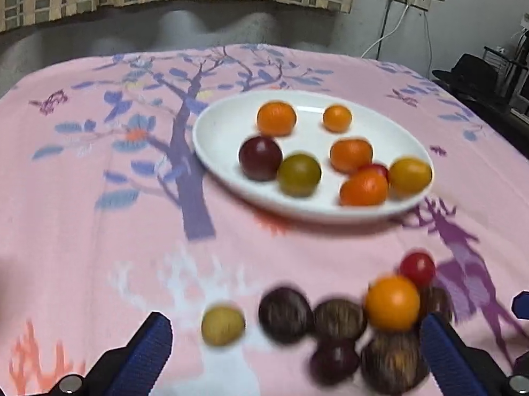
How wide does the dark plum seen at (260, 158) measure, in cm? Approximately 4.0cm.
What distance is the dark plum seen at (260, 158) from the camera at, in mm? Maybe 284mm.
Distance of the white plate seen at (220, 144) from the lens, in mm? It's 331mm away.
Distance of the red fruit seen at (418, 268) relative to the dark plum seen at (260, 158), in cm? Roughly 16.0cm in a straight line.
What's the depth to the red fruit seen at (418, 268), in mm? Roughly 231mm from the viewpoint.
